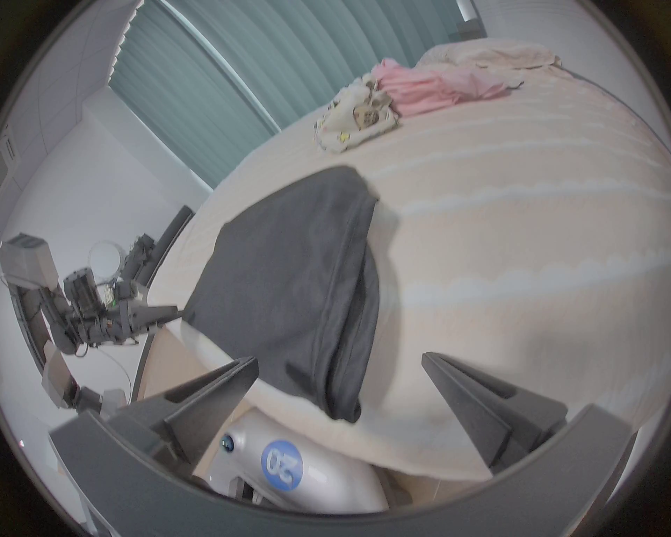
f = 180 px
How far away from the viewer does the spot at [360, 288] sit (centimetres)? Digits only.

11

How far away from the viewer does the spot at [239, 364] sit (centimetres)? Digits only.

8

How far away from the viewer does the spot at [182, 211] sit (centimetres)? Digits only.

195

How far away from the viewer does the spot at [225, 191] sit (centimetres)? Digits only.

78

